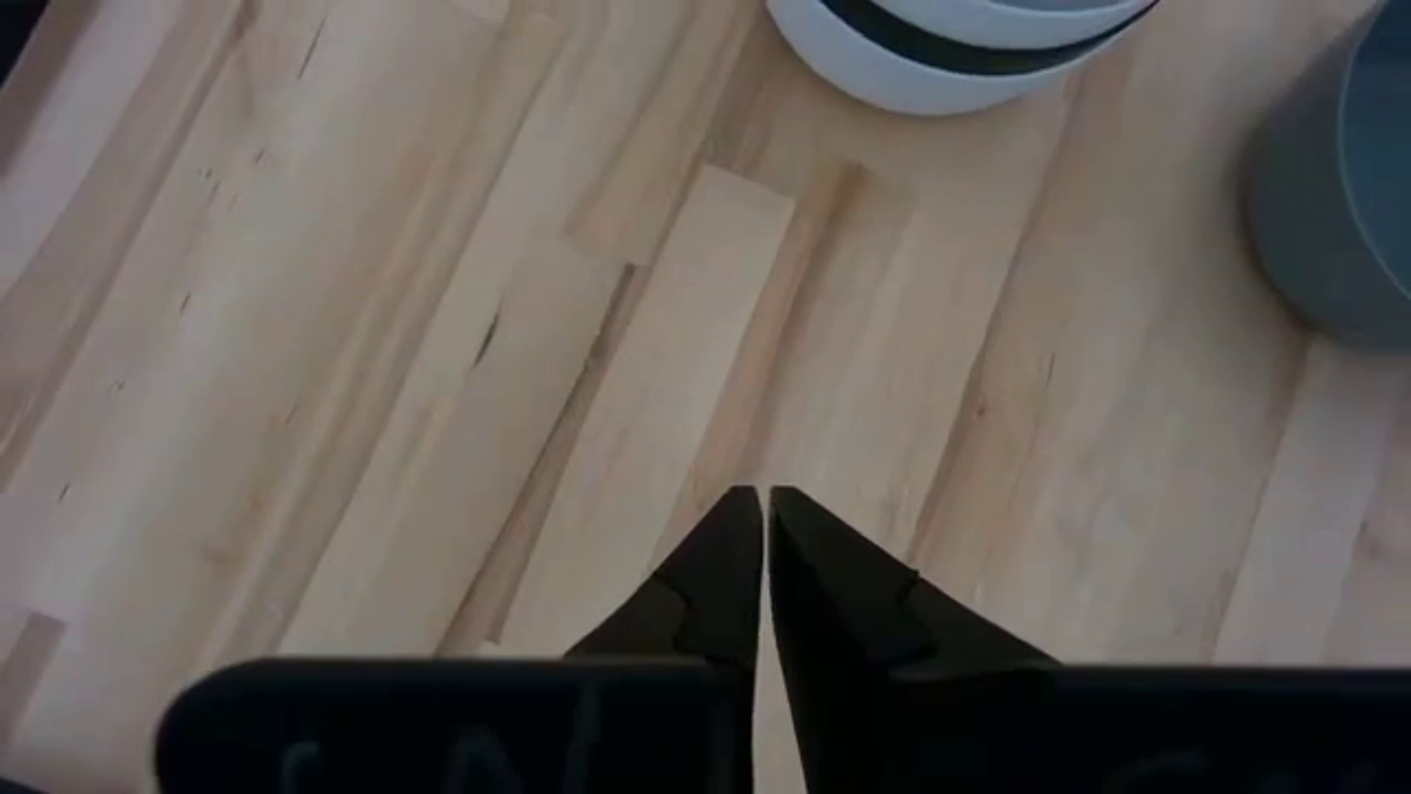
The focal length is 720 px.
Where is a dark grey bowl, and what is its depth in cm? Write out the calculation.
Pixel: (1330, 155)
Endpoints: (1328, 51), (1328, 331)
Apparent span = 331 - 51 = 280 px
True span ~ 10.8 cm
Distance from the camera = focal length * true span / apparent span = 720 * 10.8 / 280 = 27.8 cm
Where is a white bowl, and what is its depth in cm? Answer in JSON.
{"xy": [909, 87], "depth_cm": 25.2}
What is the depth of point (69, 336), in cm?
25.7
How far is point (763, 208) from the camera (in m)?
0.287
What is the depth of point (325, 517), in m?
0.261
